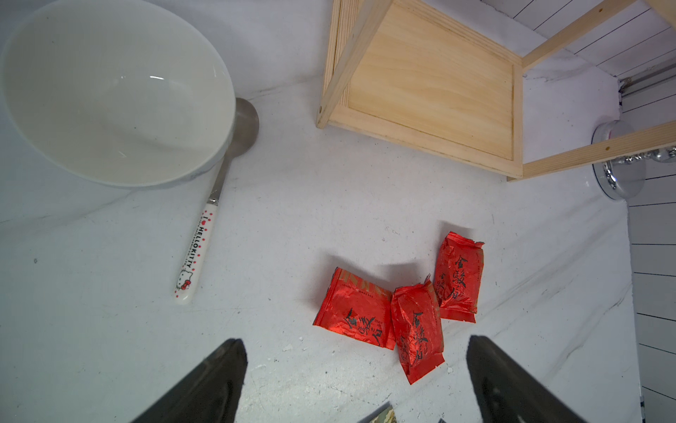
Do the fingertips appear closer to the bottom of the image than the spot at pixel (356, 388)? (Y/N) N.
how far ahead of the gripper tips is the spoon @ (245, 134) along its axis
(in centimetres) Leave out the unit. 16.6
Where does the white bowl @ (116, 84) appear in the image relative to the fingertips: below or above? Above.
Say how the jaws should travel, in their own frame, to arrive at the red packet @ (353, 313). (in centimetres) right by 0.5, down by 10.1, forward by 10.5
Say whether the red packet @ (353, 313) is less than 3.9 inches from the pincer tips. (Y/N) N.
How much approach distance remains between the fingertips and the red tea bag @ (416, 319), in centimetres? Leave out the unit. 11.0
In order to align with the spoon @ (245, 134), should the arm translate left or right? left
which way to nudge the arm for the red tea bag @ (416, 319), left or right right
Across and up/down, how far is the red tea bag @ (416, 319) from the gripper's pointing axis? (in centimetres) right by 7.1, down by 11.6
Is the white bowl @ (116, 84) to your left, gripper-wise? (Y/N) Y.
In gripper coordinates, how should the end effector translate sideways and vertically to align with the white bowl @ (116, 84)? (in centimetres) left by 18.1, up by 8.8
